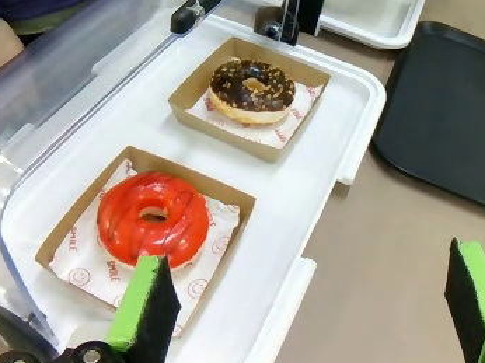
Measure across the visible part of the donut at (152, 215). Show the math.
Actual span ≈ 9.2 cm
Opposite edges: (99, 216), (209, 223)
Span in the image = sqrt((209 - 99)^2 + (223 - 216)^2) = 110 px
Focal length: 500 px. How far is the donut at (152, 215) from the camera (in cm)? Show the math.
Depth = focal length * actual span / span in the image = 500 * 9.2 / 110 = 41.8 cm
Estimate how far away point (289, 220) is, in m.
0.459
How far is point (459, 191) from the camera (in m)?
0.516
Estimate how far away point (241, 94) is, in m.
0.533
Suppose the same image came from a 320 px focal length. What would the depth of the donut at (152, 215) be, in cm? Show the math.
Depth = focal length * actual span / span in the image = 320 * 9.2 / 110 = 26.8 cm
